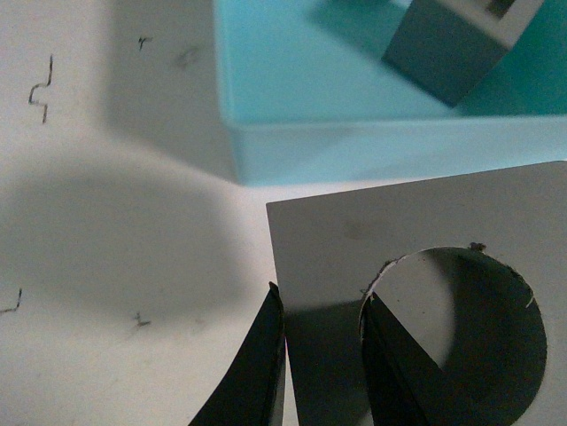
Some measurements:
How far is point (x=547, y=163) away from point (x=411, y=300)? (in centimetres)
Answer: Roughly 5.9 cm.
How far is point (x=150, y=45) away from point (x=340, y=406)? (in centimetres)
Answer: Roughly 34.7 cm.
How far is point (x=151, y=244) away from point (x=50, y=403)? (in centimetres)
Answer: Roughly 11.9 cm.
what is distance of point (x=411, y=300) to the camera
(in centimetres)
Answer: 10.5 cm from the camera.
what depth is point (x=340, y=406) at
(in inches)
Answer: Somewhere near 3.5 in.
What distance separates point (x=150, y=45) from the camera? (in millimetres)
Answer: 329 mm, roughly.
